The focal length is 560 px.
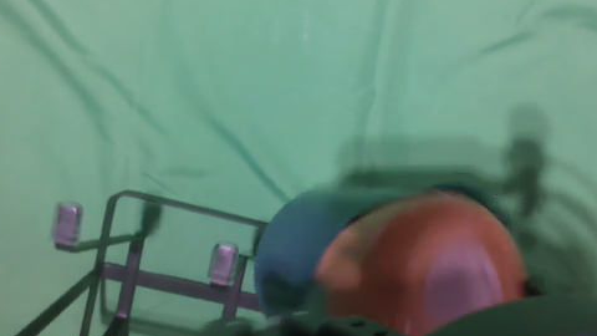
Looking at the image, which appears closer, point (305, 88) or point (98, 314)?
point (305, 88)

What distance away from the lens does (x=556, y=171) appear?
40.7 centimetres

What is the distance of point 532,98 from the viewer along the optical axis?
399 mm

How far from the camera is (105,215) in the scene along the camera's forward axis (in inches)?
16.57

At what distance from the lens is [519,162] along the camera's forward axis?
406 millimetres

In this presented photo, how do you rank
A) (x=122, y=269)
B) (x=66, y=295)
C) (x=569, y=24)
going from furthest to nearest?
1. (x=122, y=269)
2. (x=569, y=24)
3. (x=66, y=295)

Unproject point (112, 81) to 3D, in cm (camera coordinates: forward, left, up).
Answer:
(40.9, 13.2, 6.2)

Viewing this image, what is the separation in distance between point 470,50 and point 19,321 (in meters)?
0.39

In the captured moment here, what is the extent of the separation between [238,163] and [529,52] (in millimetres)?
224

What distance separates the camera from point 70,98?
41.1cm

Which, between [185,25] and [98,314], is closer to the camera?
[185,25]

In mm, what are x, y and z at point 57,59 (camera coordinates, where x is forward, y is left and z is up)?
(408, 170, 77)

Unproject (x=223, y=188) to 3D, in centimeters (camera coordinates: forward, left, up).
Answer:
(41.6, 5.5, -1.5)

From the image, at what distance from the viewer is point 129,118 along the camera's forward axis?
412 millimetres

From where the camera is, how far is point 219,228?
1.378 feet

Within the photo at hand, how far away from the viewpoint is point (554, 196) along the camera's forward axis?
1.343ft

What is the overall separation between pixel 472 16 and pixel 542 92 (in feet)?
0.25

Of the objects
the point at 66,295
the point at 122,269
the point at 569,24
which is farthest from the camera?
the point at 122,269

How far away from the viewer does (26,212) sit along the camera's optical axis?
0.42 meters

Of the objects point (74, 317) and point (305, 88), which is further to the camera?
point (74, 317)

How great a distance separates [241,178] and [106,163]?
9.8 centimetres

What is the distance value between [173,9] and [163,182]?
0.12 meters

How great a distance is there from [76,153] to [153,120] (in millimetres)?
61
